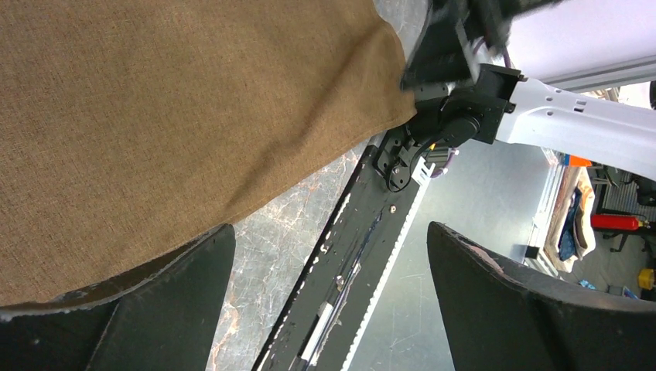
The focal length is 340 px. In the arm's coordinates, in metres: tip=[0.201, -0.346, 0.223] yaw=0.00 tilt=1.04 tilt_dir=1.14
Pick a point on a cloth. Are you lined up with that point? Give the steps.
Cloth: at (183, 102)
Where the gripper would land if lowered vertically: (202, 210)
Gap right in the picture: about -0.018 m
Gap up in the picture: about 0.101 m
Picture right, in the arm's axes = (cos(yaw), sin(yaw)) = (cos(0.00), sin(0.00)) = (1.000, 0.000)
Picture up, in the arm's axes = (-sin(yaw), cos(yaw)) = (0.000, 1.000)
Move = gap right * picture right + gap up * picture up = -0.018 * (1.000, 0.000) + 0.101 * (0.000, 1.000) = (-0.018, 0.101) m
New position = tip + move = (0.201, -0.346) + (-0.018, 0.101) = (0.183, -0.245) m
Distance to move = sqrt((-0.018)^2 + 0.101^2) = 0.103 m
Lined up (within 0.02 m)? 0.103 >= 0.02, so no
